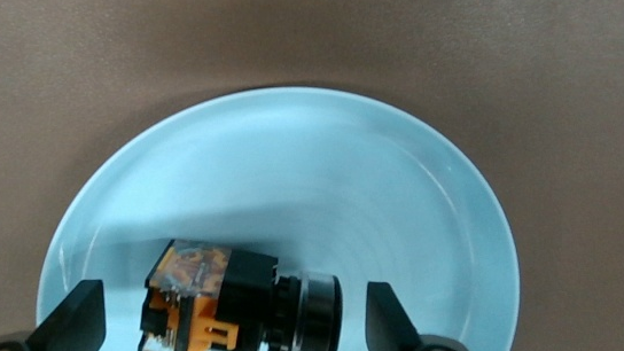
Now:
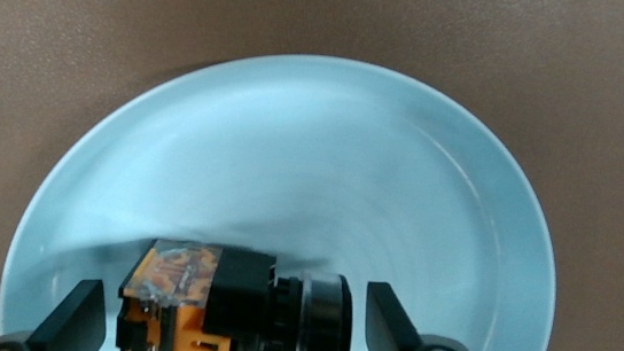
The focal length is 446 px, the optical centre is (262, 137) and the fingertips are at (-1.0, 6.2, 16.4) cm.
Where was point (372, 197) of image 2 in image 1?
[362, 209]
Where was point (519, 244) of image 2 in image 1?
[489, 254]
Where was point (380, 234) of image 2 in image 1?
[369, 241]
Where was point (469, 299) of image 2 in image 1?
[447, 300]
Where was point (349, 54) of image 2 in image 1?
[346, 83]
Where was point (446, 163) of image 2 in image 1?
[429, 182]
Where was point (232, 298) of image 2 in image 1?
[240, 291]
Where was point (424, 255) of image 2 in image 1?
[408, 260]
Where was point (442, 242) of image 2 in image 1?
[423, 250]
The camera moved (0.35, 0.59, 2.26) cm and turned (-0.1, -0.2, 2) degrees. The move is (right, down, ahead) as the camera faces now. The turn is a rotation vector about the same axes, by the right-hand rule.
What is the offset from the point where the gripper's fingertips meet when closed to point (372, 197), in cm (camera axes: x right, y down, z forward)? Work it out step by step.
In image 1: (362, 209)
Lens distortion: small
With the camera's turn undone = (362, 209) rotated by (0.1, 0.2, -2) degrees = (366, 205)
Parallax in y = 205 - 197 = 8 px, too small to triangulate
Depth by eye ≈ 15.3 cm
Right of the camera = (x - centre x) * depth / focal length = (372 - 262) * 15.3 / 446 = 3.8 cm
Down from the camera = (y - centre y) * depth / focal length = (197 - 137) * 15.3 / 446 = 2.1 cm
Offset = (right, down, depth) - fingertips = (3.8, 2.1, 15.3) - (-1.0, 6.2, 16.4) = (4.8, -4.1, -1.1) cm
Is that point where the fingertips would close? no
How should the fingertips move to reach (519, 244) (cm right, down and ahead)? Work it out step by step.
In image 1: (489, 254)
Lens distortion: small
With the camera's turn undone = (489, 254) rotated by (0.1, 0.2, -2) degrees = (495, 245)
Parallax in x = 495 - 519 = -24 px
Pixels from centre = 495 - 262 = 233 px
Depth = (focal length * move right - pixels from centre * move ahead) / parallax = (446 * 0.35 - 233 * 2.26) / (-24) = (156.1 - 526.58) / (-24) = -370.48 / (-24) = 15.4 cm
Right of the camera = (x - centre x) * depth / focal length = (519 - 262) * 15.4 / 446 = 8.9 cm
Down from the camera = (y - centre y) * depth / focal length = (244 - 137) * 15.4 / 446 = 3.7 cm
Offset = (right, down, depth) - fingertips = (8.9, 3.7, 15.4) - (-1.0, 6.2, 16.4) = (9.9, -2.5, -1.0) cm
Is that point where the fingertips would close? no
